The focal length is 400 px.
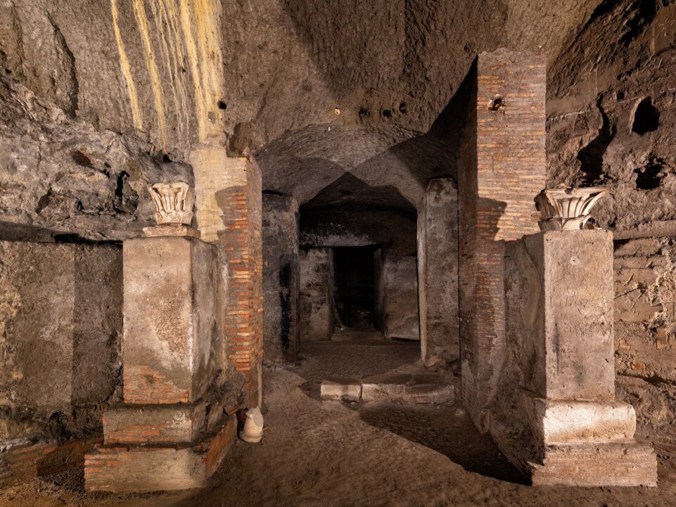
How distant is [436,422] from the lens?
482 centimetres

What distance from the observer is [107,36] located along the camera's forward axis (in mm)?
4182

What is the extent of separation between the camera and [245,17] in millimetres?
4493

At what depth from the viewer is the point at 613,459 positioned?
3196 mm

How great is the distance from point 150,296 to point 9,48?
2.80 m

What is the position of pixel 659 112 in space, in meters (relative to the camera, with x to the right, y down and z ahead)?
(3.58, -1.57, 4.35)

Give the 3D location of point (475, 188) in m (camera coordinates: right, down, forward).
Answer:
(1.61, -0.77, 4.65)

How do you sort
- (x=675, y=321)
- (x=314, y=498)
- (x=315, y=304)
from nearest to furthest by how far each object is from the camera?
(x=314, y=498)
(x=675, y=321)
(x=315, y=304)

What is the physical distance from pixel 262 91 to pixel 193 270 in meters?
2.45

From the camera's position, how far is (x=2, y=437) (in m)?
3.61

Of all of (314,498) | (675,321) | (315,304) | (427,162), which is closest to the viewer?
(314,498)

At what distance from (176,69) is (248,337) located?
315cm

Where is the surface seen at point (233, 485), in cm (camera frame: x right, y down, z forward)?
(-90, 201, 350)

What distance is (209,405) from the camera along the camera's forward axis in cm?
387

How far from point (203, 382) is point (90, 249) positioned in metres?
1.76

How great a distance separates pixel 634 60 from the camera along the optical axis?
15.0 feet

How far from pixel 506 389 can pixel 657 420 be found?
4.83 feet

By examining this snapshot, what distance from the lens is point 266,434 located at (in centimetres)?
458

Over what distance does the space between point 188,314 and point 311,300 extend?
6605 millimetres

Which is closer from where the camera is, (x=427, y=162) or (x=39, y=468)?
(x=39, y=468)

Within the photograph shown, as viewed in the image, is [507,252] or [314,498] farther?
[507,252]

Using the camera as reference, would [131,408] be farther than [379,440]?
No

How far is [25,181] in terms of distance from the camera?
4055mm
